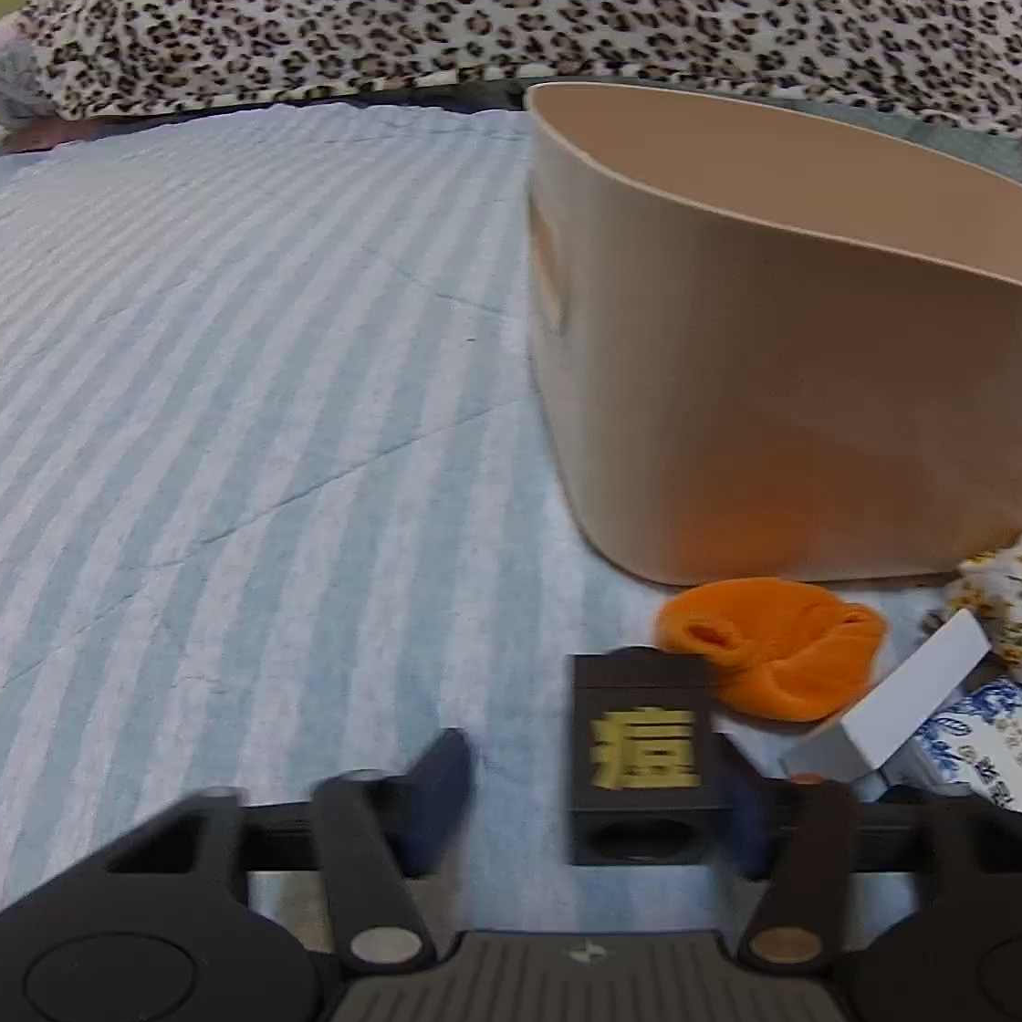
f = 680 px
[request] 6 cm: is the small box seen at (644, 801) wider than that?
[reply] Nope
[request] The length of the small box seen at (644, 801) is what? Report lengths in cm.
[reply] 4.9 cm
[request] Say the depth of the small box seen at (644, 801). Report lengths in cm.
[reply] 12.5 cm
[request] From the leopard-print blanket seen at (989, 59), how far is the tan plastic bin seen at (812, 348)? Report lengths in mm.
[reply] 748 mm
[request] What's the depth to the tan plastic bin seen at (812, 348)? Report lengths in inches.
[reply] 5.1 in
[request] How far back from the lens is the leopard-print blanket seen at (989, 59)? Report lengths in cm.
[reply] 48.5 cm
